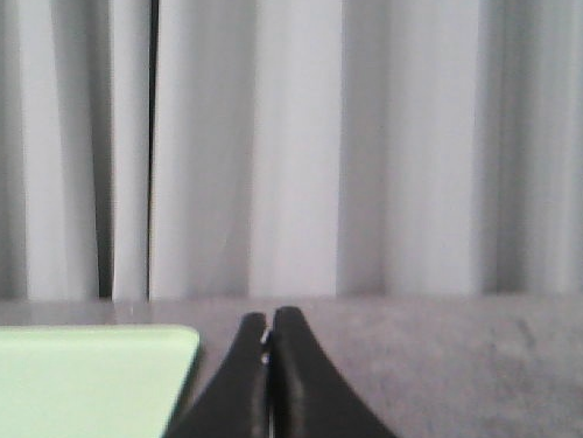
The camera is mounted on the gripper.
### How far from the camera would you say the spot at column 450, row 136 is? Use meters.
Around 0.677 m

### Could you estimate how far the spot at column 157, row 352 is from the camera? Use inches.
Around 20.4 in

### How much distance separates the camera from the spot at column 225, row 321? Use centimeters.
Around 62.1 cm

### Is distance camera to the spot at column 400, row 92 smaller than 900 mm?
Yep

